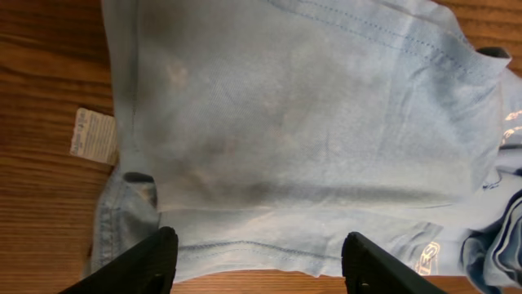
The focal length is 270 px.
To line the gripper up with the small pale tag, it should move 8.5 centimetres left and 1.6 centimetres up.
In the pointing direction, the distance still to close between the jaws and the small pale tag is 5.1 centimetres.
